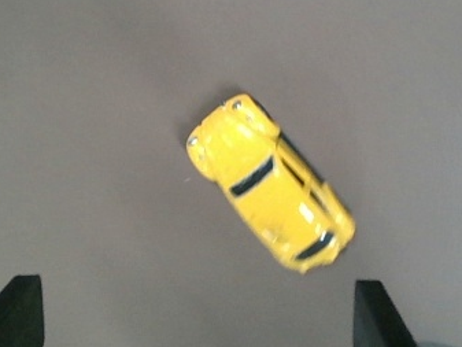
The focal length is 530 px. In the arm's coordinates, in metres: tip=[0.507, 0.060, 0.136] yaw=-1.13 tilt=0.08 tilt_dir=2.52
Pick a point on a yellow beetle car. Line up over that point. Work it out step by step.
Yellow beetle car: at (239, 148)
Spot straight below the gripper: (230, 178)
Offset right in the image ≈ 0.005 m
Offset up in the image ≈ 0.015 m
Image right, in the arm's axes = (cos(yaw), sin(yaw)) = (cos(-1.13), sin(-1.13)) = (0.427, -0.904)
Image up, in the arm's axes = (-sin(yaw), cos(yaw)) = (0.904, 0.427)
Move = offset right × image right + offset up × image up = 0.005 × (0.427, -0.904) + 0.015 × (0.904, 0.427) = (0.016, 0.002) m
New position = tip + move = (0.507, 0.060) + (0.016, 0.002) = (0.523, 0.062) m
Length of the move = √(0.016² + 0.002²) = 0.016 m
Already lined up (within 0.02 m)? 0.016 < 0.02, so yes
